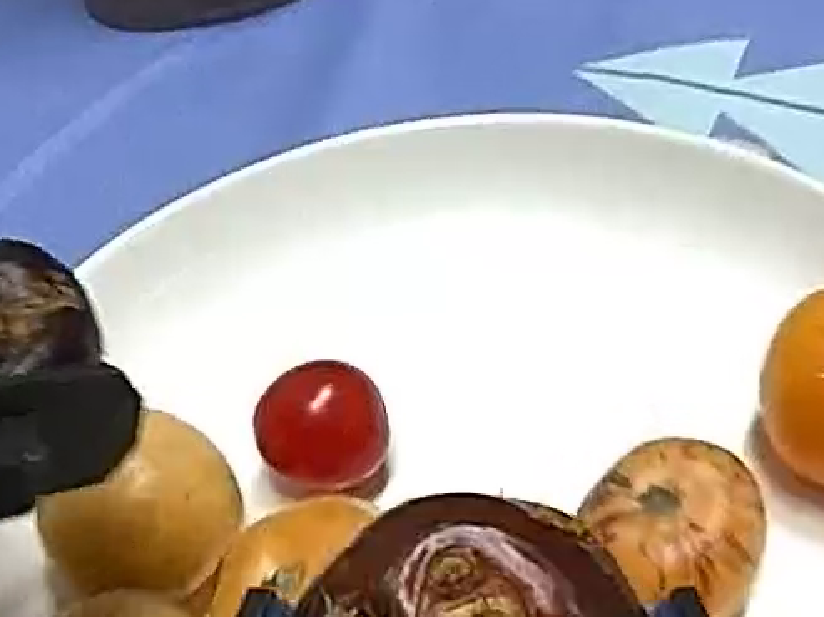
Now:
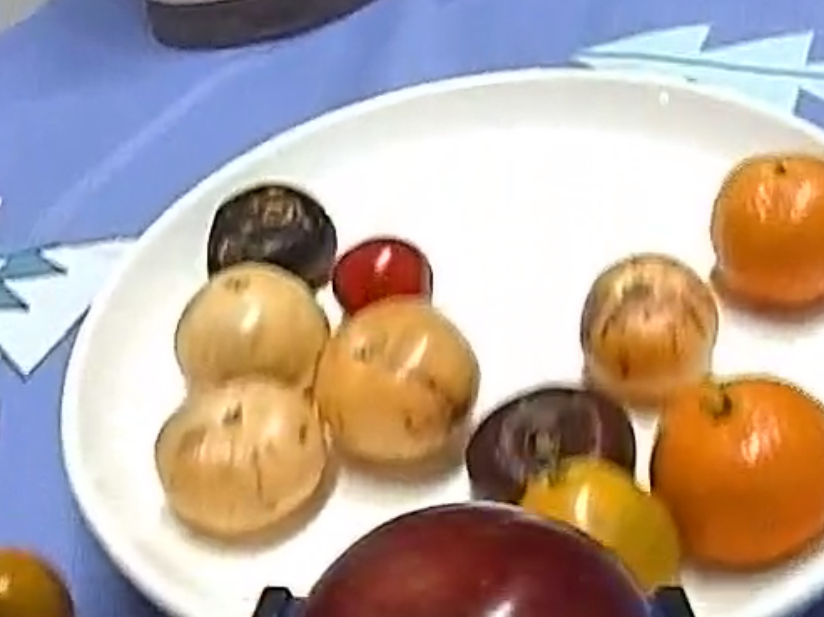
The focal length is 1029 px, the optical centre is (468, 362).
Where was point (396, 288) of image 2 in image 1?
[336, 441]
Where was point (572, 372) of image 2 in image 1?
hidden
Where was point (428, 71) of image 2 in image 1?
[410, 89]
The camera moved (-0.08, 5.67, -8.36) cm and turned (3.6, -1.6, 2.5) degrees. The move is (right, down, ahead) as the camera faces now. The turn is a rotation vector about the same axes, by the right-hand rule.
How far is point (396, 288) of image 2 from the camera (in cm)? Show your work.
Match in image 1: (336, 441)
Lens distortion: small
With the camera's turn undone = (336, 441) rotated by (-3.6, 1.6, -2.5) degrees = (369, 511)
Disparity in y = 511 - 288 = 223 px
Pixels from centre = 511 - 362 = 149 px
Depth = (focal length * move down - pixels from centre * move ahead) / disparity = (1029 * 5.67 - 149 * (-8.36)) / 223 = (5834.43 - (-1245.64)) / 223 = 7080.07 / 223 = 31.7 cm
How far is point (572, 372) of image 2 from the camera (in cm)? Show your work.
Match in image 1: hidden, so can't triangulate
Estimated depth: about 30.2 cm
